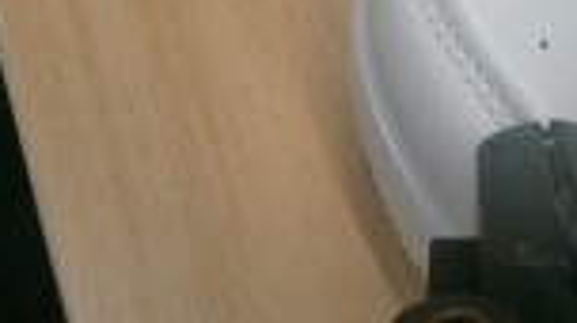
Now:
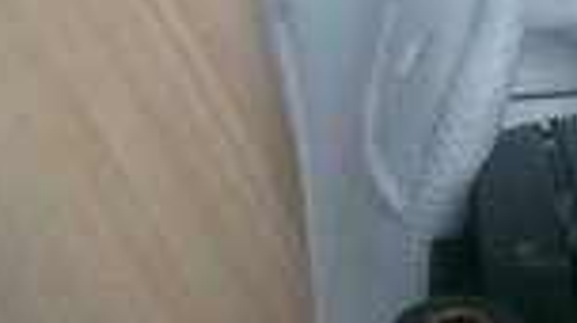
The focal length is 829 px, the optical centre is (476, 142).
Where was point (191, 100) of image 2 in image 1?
out of view
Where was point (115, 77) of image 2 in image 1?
hidden
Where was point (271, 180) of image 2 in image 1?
out of view
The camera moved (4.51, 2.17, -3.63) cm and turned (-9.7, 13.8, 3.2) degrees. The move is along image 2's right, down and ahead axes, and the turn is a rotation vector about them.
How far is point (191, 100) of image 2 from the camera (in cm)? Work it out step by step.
In image 1: out of view, so can't triangulate
Depth: about 19.1 cm
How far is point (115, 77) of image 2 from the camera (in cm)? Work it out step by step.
In image 1: hidden, so can't triangulate
Depth: about 19.0 cm
